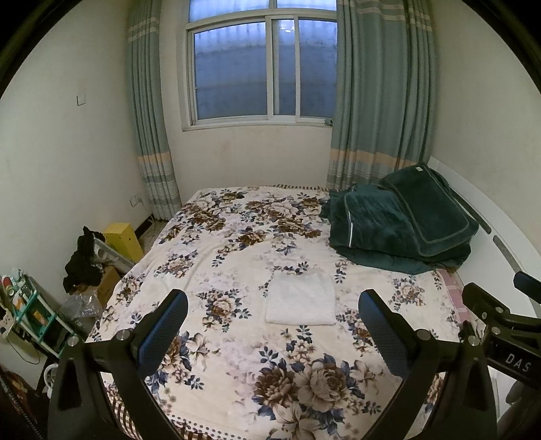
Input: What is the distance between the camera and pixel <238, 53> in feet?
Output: 4.1
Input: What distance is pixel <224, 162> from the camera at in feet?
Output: 5.7
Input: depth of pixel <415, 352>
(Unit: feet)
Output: 0.2
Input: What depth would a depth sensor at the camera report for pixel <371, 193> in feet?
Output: 3.5
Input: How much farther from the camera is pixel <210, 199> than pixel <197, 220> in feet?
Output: 0.7
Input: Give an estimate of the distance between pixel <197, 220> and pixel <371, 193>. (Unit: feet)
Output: 3.4
